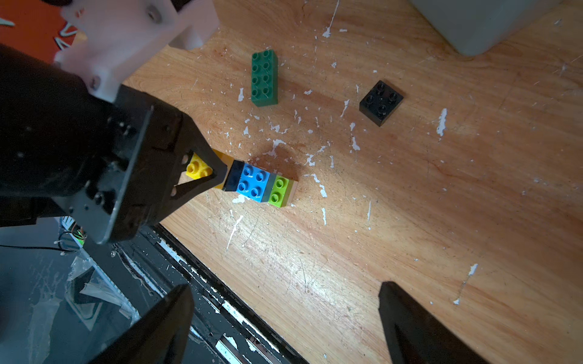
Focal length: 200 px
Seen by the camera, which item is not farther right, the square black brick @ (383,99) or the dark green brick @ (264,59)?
the dark green brick
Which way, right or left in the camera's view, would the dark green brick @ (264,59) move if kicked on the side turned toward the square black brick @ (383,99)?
left
